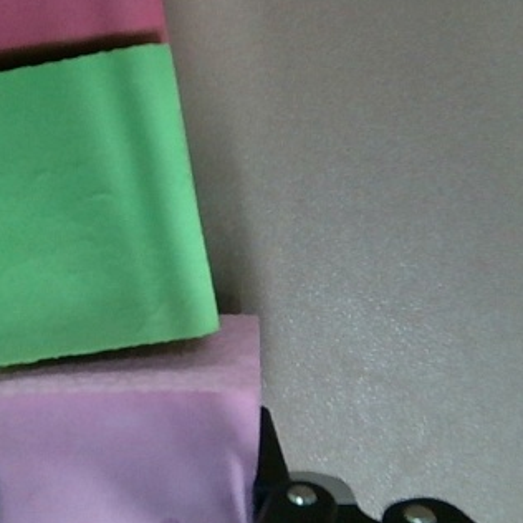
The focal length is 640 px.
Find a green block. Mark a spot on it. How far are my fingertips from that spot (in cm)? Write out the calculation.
Where the fingertips would meet: at (133, 436), depth ≈ 16.4 cm
Green block: at (45, 184), depth ≈ 12.9 cm
Forward = object depth - fingertip depth = 12.9 - 16.4 = -3.5 cm
Right of the fingertips ≈ -1.5 cm
Down from the fingertips ≈ -6.3 cm
Total distance = √(forward² + right² + down²) = √((-3.5)² + (-1.5)² + (-6.3)²) = 7.4 cm
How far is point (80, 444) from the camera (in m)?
0.128
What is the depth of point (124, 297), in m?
0.129
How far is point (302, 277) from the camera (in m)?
0.187
